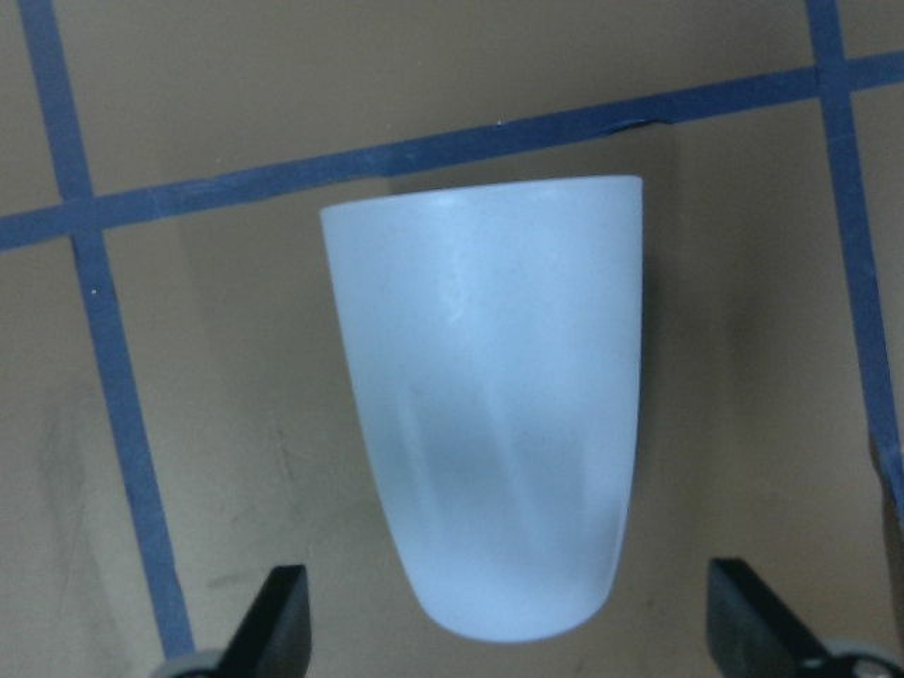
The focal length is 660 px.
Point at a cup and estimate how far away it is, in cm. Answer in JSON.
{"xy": [488, 300], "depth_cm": 13.1}
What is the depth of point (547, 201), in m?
0.128
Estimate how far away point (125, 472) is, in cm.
20.2
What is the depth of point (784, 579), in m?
0.216
